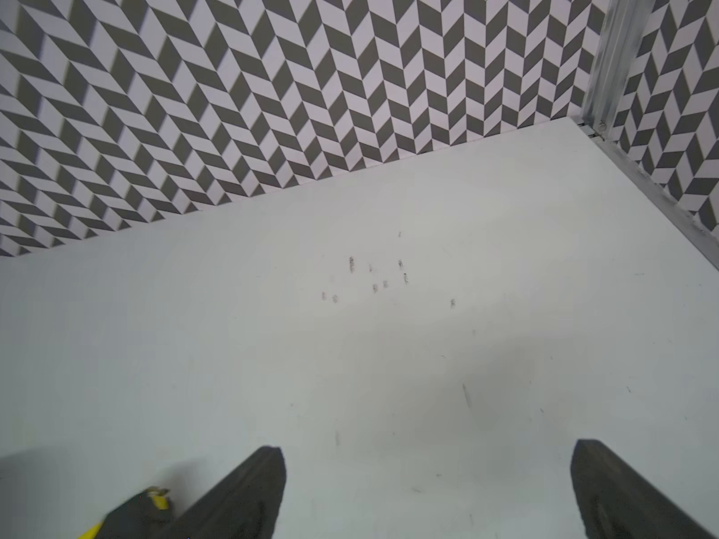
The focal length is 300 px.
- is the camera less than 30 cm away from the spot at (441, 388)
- Yep.
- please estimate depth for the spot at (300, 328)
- Approximately 28.6 cm.
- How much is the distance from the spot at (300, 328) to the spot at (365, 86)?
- Approximately 29.1 cm.
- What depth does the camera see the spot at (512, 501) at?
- Approximately 16.7 cm.
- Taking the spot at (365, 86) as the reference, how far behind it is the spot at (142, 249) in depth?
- Approximately 6.6 cm.
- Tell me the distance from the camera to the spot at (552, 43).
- Approximately 35.6 cm.
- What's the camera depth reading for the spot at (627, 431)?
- Approximately 16.9 cm.
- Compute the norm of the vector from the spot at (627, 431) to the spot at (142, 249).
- Approximately 55.5 cm.
